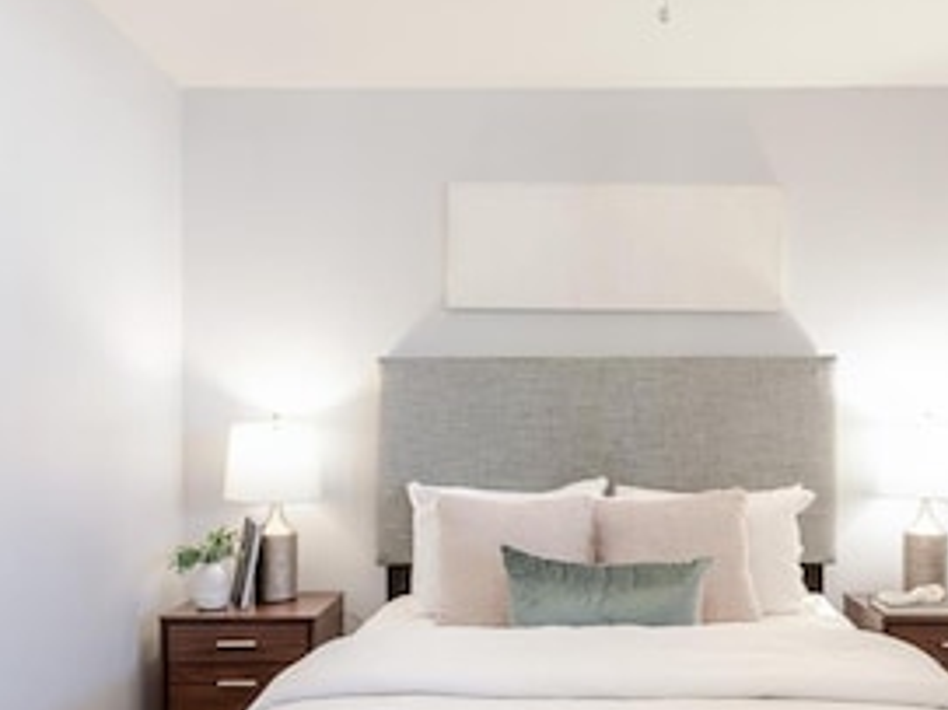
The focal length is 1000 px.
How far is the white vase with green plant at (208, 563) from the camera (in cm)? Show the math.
Edge pixels: (217, 525), (217, 610)
Real span ≈ 29.0 cm
Span in the image = 610 - 525 = 85 px
Distance = focal length * real span / span in the image = 1000 * 29.0 / 85 = 341.2 cm
